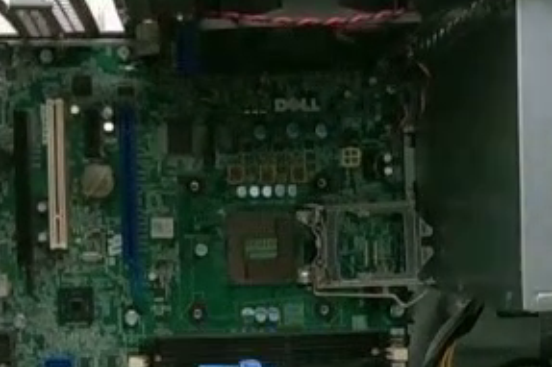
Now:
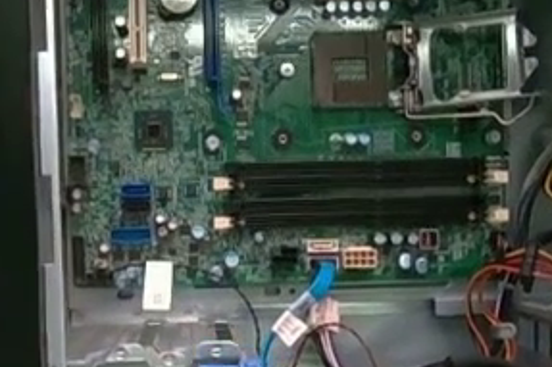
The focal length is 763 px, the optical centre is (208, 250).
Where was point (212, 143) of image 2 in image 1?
[131, 317]
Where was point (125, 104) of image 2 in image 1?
[49, 282]
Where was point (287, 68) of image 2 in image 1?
[201, 248]
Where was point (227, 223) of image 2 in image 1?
out of view
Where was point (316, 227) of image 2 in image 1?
out of view
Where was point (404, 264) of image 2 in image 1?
out of view
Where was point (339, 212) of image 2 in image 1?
out of view
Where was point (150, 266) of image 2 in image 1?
out of view
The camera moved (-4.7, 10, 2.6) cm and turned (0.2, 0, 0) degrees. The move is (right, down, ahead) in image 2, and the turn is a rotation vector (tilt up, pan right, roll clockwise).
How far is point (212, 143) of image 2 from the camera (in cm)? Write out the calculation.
In image 1: (131, 317)
Lens distortion: small
Without the rotation = (131, 317) rotated by (-0.2, 0, 0) degrees = (131, 320)
Shift in y = 320 - 143 = 177 px
Pixels from centre = 320 - 250 = 70 px
Depth = (focal length * move down - pixels from centre * move ahead) / shift = (763 * 10 - 70 * 2.6) / 177 = (7630 - 182) / 177 = 7448 / 177 = 42.1 cm
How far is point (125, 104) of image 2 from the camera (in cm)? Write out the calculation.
In image 1: (49, 282)
Lens distortion: small
Without the rotation = (49, 282) rotated by (-0.2, 0, 0) degrees = (49, 285)
Shift in y = 285 - 104 = 181 px
Pixels from centre = 285 - 250 = 35 px
Depth = (focal length * move down - pixels from centre * move ahead) / shift = (763 * 10 - 35 * 2.6) / 181 = (7630 - 91) / 181 = 7539 / 181 = 41.7 cm
